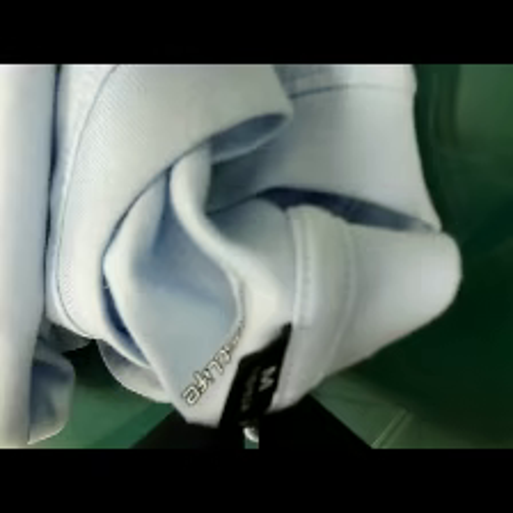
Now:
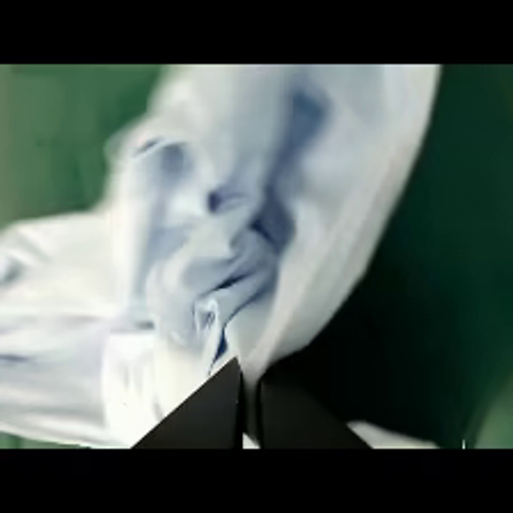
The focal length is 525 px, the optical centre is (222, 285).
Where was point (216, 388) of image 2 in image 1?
on the gripper
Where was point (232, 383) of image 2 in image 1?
on the gripper
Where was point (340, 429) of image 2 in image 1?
on the gripper
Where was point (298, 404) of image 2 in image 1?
on the gripper
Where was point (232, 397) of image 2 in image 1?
on the gripper
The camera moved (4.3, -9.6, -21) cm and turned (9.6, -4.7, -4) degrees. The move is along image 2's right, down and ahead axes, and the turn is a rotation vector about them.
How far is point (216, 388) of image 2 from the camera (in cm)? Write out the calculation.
Same point in image 1: it moves with the camera, so can't triangulate
Depth ≈ 16.4 cm
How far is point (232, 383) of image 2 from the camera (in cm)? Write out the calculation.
Same point in image 1: it moves with the camera, so can't triangulate
Depth ≈ 16.7 cm
